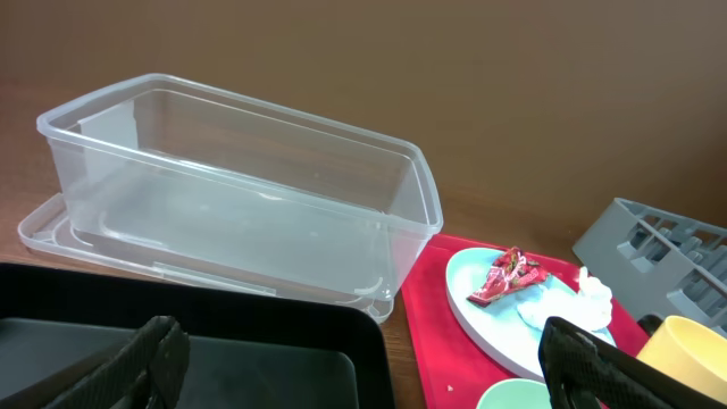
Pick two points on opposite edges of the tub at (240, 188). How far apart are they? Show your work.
Physical size ≈ 28.3 cm
Opposite edges: (52, 150), (429, 238)
Size in pixels = √((429 - 52)² + (238 - 150)²) = 387 px
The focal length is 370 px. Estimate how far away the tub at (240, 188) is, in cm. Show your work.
Distance = focal length · physical size / size in pixels = 370 · 28.3 / 387 = 27.1 cm
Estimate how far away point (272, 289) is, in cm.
32.1
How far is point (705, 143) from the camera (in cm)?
65.2
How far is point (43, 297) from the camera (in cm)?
23.5
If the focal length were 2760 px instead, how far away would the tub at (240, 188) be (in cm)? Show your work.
Distance = focal length · physical size / size in pixels = 2760 · 28.3 / 387 = 201.8 cm
